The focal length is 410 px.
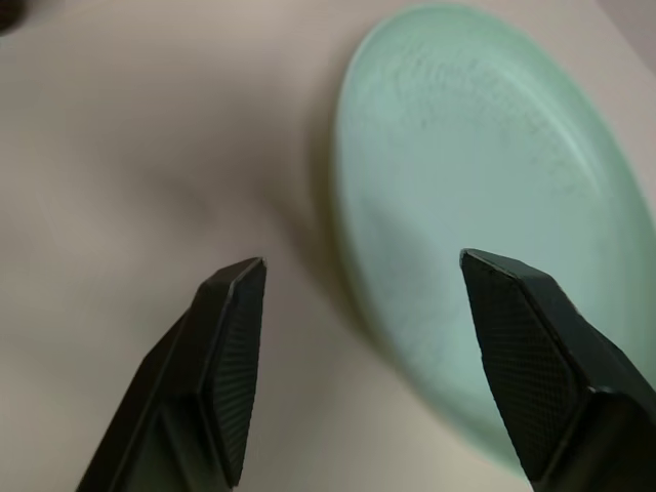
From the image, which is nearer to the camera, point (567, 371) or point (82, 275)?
point (567, 371)

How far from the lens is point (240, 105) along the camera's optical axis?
0.14 meters

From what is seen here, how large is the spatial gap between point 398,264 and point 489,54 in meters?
0.14

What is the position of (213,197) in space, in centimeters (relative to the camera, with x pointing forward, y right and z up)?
(12.6, -3.4, 1.5)

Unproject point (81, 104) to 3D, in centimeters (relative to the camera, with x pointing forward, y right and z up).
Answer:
(11.6, -7.0, 4.1)

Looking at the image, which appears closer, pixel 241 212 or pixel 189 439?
pixel 189 439

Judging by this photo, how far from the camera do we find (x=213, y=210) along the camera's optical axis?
0.12 meters

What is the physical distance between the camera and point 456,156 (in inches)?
7.21

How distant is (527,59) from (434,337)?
0.17 meters

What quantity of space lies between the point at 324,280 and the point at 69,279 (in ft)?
0.23

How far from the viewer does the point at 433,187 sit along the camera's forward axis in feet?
0.55

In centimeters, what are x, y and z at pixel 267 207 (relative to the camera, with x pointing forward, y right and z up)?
(13.2, -1.8, 1.2)

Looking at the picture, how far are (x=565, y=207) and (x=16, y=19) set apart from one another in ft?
0.80

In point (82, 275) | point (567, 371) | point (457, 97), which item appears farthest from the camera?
point (457, 97)

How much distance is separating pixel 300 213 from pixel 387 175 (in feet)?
0.14

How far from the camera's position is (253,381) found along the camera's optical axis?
0.271ft

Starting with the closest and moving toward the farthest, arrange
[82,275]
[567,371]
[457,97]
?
[567,371] → [82,275] → [457,97]

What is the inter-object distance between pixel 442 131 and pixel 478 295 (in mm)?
111

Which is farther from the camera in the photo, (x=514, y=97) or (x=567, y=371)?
(x=514, y=97)

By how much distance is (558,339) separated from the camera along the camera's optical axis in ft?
0.21

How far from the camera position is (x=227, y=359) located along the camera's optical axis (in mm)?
67

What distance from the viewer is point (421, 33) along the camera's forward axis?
183mm

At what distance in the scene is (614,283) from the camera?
0.21 meters
